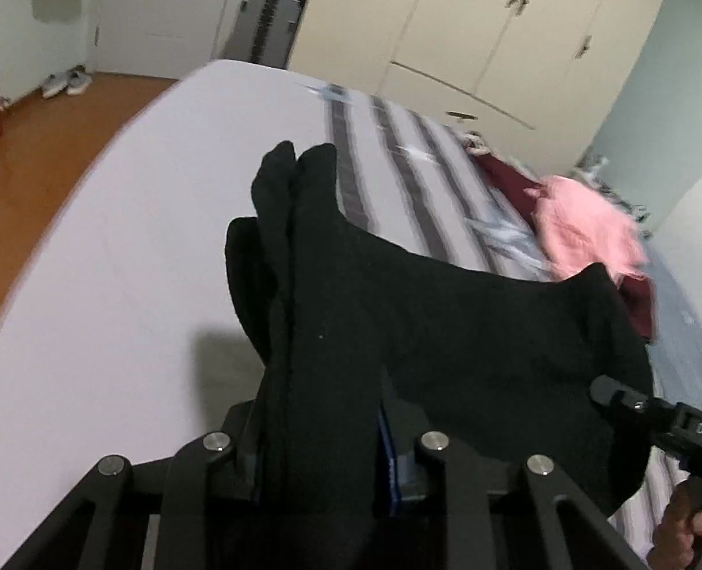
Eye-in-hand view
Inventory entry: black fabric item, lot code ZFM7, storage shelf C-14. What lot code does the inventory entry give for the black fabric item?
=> The lot code given for the black fabric item is ZFM7.
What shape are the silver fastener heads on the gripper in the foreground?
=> The silver fastener heads are round.
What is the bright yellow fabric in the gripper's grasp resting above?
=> The fabric is black, not yellow.
The striped bed at <152, 260> or point <499, 15>, which one's closer?
=> The striped bed at <152, 260>.
dist the cream wardrobe at <497, 2> to the striped bed at <152, 260> in metres?
=> 1.554 metres.
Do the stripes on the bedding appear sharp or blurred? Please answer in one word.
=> Blurred
Range to the cream wardrobe at <497, 2> in metres?
=> 0.997 metres.
